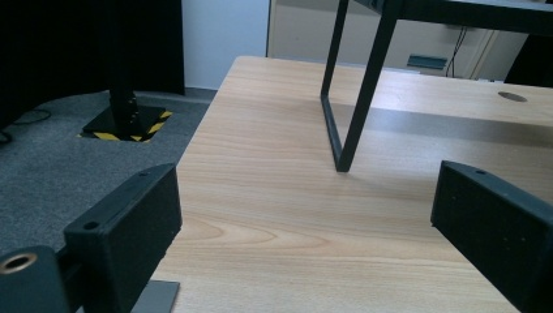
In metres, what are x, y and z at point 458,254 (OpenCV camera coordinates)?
(0.150, 0.081, 0.232)

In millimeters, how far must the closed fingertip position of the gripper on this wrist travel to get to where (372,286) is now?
135

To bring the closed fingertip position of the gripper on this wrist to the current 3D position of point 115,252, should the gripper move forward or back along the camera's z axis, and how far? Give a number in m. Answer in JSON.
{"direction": "back", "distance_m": 0.055}

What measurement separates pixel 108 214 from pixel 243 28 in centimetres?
163.3

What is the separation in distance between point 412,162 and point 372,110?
152mm

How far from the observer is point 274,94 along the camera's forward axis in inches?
19.03

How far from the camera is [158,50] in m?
1.538

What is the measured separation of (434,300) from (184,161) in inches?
9.92

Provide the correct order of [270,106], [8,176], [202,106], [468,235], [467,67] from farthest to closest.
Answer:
[202,106]
[467,67]
[8,176]
[270,106]
[468,235]

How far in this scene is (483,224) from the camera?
0.257 ft

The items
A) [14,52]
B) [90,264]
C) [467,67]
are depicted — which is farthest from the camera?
[467,67]

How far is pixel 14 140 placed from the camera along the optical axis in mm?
1419

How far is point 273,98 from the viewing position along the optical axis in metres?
0.468

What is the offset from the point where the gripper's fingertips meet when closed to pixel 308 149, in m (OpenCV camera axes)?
(0.029, -0.017, 0.233)

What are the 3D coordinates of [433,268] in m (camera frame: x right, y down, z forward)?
(0.122, 0.087, 0.219)

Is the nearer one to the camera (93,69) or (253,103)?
(253,103)

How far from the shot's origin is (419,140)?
1.300ft

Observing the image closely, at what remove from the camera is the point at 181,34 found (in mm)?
1514

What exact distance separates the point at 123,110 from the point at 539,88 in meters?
1.686

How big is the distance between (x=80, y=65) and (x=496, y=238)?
194.0 centimetres

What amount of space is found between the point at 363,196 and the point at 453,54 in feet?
5.364

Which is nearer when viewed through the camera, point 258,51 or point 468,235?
point 468,235

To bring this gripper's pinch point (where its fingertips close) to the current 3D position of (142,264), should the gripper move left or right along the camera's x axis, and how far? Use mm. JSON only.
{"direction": "left", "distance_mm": 43}

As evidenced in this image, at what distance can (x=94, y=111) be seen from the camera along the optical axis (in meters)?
1.737

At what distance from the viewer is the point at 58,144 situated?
1.426 m

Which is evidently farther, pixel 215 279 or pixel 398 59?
pixel 398 59

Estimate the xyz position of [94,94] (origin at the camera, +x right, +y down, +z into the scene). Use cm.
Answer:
(-125.2, -42.8, 193.3)
